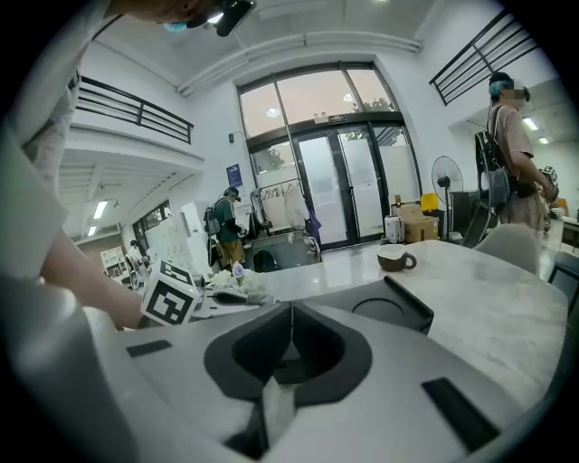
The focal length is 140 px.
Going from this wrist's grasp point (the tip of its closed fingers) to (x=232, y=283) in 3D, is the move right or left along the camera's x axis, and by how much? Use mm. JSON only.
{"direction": "left", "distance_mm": 182}

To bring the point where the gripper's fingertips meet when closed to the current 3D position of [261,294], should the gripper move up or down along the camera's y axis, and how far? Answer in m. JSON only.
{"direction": "down", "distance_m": 0.064}

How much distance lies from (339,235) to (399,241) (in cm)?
112.5

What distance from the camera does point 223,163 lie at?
2.396 meters

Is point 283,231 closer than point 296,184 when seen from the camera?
No

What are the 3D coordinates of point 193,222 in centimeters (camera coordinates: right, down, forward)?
(-198.8, -26.0, 238.3)

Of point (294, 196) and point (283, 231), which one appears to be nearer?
point (294, 196)

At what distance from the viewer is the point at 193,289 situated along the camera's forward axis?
0.512 ft

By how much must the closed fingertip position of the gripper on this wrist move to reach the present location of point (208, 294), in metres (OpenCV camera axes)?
(-0.149, 0.057, 0.113)

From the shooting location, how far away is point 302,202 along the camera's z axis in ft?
7.352

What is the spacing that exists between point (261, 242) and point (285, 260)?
0.488 meters

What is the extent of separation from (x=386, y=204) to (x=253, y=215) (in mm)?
2614

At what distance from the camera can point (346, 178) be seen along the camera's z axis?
2.430 m

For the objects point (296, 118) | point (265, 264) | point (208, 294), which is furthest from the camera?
point (296, 118)

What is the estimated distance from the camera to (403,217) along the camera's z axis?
1.938m

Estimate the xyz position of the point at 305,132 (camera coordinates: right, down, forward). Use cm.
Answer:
(25.3, -203.6, 233.9)

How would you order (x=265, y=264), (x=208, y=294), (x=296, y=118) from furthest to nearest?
(x=296, y=118) > (x=265, y=264) > (x=208, y=294)

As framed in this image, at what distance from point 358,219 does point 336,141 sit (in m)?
1.604

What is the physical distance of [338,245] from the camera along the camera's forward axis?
2.742m

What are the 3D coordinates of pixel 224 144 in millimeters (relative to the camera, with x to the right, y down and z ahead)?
(-1373, -1843, 2312)

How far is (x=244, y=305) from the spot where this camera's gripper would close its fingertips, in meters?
0.168

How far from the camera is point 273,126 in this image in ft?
7.857

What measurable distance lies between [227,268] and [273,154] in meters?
2.495

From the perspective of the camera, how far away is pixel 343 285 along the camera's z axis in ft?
1.280

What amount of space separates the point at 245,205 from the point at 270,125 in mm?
1800

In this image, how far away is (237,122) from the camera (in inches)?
86.16

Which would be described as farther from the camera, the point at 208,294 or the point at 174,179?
the point at 174,179
